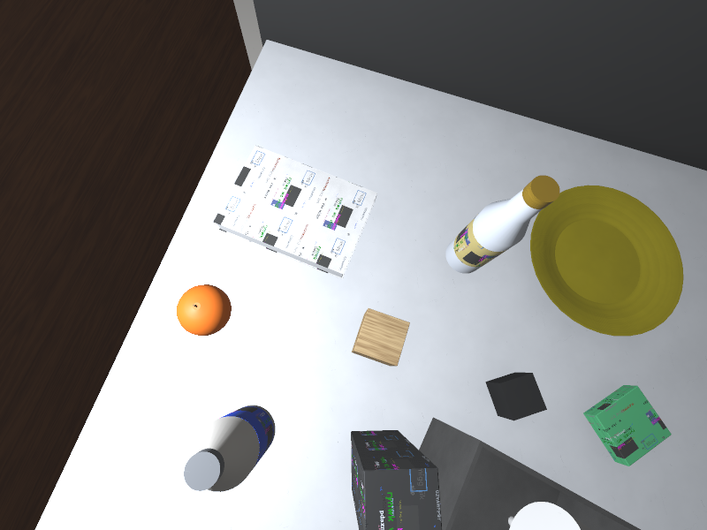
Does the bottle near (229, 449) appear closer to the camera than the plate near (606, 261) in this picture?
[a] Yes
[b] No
[a]
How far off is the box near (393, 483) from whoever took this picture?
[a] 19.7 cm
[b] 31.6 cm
[b]
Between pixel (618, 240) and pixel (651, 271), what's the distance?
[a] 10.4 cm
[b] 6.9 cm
[b]
